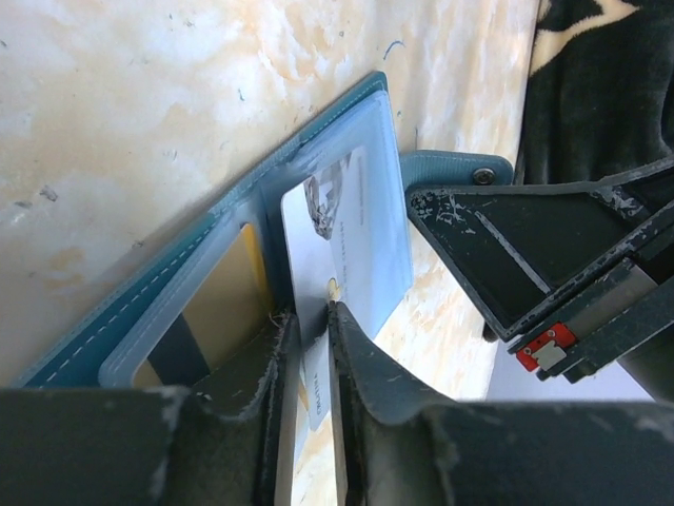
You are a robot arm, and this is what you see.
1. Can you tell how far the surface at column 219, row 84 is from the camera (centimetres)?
Its depth is about 11.1 cm.
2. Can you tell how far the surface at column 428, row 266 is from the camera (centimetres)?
Its depth is about 27.4 cm.
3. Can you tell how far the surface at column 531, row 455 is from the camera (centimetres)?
Its depth is about 3.2 cm.
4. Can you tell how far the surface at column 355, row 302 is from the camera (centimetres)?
Its depth is about 17.2 cm.
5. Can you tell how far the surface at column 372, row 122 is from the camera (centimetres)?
Its depth is about 16.3 cm.
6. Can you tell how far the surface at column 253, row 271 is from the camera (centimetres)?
Its depth is about 13.2 cm.
